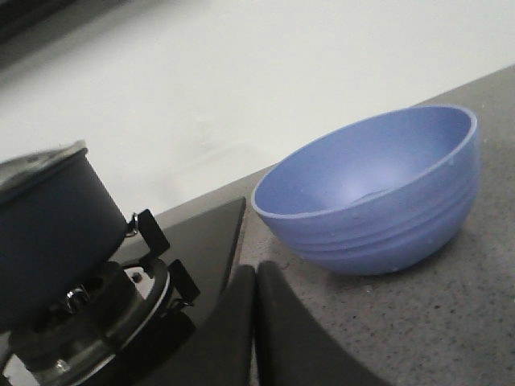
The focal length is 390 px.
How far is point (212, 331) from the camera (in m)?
0.077
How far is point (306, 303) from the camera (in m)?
0.265
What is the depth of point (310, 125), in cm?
59.3
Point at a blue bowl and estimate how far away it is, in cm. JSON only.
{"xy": [387, 158], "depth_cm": 32.1}
